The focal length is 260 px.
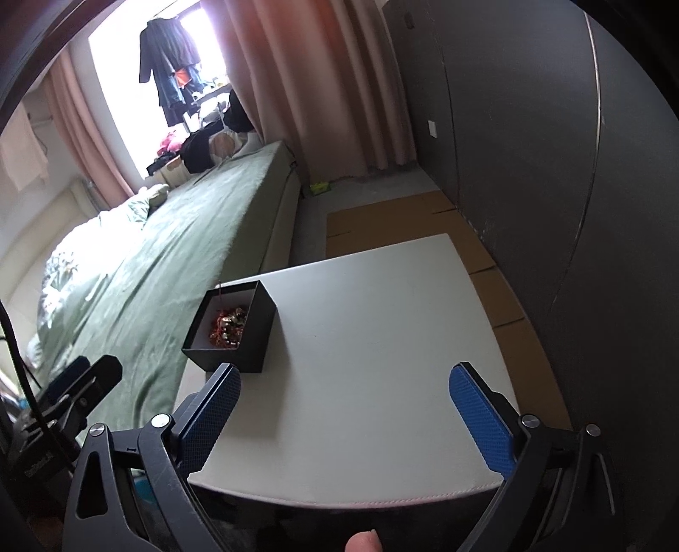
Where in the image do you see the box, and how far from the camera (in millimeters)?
(254,339), 314 millimeters

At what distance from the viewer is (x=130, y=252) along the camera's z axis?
90.1 centimetres

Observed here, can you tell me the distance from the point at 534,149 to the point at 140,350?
1.00m

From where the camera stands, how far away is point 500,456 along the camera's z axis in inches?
2.27

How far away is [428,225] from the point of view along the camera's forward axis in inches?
44.24

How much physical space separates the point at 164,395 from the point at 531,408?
81.3 cm

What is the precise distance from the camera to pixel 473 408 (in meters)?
0.08

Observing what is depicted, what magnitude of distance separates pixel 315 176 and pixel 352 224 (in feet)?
1.88

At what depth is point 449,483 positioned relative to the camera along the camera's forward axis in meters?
0.17

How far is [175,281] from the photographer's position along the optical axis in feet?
1.79

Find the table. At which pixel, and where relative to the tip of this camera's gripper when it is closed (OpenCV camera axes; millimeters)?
[360,339], offset (20, 20, 181)

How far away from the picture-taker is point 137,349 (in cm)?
41.1

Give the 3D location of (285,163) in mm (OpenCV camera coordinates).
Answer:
(-318, -702, 1284)

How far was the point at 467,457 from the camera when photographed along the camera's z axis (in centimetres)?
18.5

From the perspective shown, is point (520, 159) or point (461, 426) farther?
point (520, 159)

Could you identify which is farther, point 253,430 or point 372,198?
point 372,198

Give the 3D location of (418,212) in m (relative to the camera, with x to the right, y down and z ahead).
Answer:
(0.370, -0.394, 1.216)

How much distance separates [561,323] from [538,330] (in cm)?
13.1

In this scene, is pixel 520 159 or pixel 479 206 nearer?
pixel 520 159
